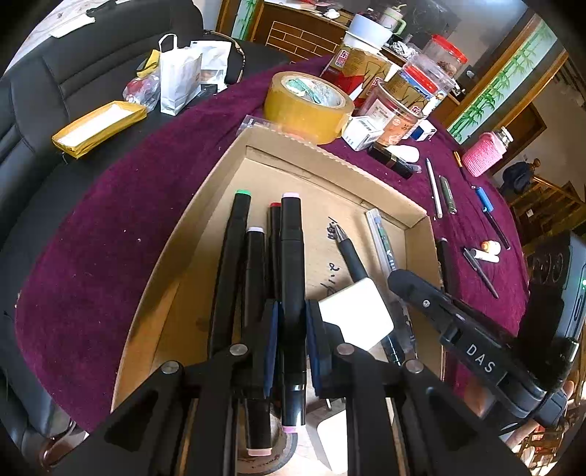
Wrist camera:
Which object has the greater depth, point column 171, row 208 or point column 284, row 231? point column 171, row 208
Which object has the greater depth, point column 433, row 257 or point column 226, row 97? point column 226, row 97
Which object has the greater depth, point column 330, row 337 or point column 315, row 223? point column 315, row 223
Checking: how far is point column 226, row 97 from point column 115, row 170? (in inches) 6.5 inches
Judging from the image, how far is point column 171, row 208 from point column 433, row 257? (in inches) 9.4 inches
